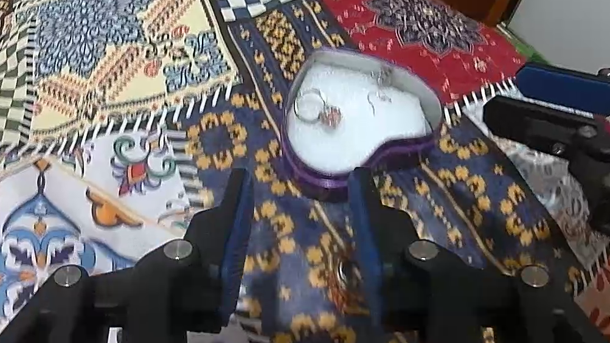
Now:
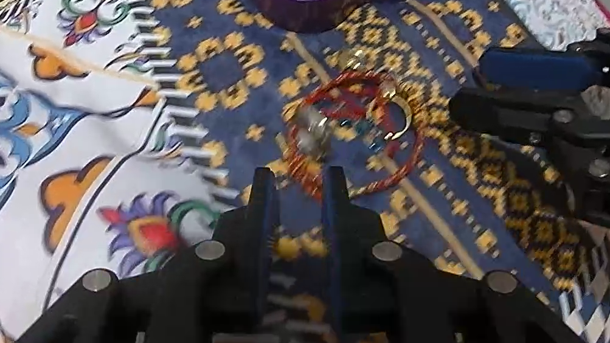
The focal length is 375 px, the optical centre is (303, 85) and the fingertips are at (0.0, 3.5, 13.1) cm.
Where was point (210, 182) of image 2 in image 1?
[249, 330]
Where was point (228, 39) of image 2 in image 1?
[264, 208]
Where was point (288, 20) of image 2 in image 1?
[315, 192]
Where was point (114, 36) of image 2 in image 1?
[164, 192]
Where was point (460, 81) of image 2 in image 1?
[459, 245]
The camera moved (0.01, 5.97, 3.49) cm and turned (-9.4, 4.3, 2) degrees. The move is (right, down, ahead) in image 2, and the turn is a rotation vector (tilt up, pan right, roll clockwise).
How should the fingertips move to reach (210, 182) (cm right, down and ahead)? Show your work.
In image 1: (249, 330)
Lens distortion: too large to triangulate
Depth by eye ≈ 13.8 cm
Right of the camera ≈ -3.6 cm
Down from the camera ≈ 3.7 cm
From the fingertips = (right, down, depth) - fingertips = (-3.6, 3.7, 13.8) - (0.0, 3.5, 13.1) = (-3.6, 0.2, 0.7) cm
Would closing now pinch that exact spot? maybe
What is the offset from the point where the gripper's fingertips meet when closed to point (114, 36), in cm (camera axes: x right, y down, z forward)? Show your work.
In image 1: (164, 192)
Lens distortion: too large to triangulate
Depth by eye ≈ 17.9 cm
Right of the camera ≈ -10.0 cm
Down from the camera ≈ -2.6 cm
From the fingertips = (right, down, depth) - fingertips = (-10.0, -2.6, 17.9) - (0.0, 3.5, 13.1) = (-10.0, -6.1, 4.8) cm
Would closing now pinch that exact spot? no
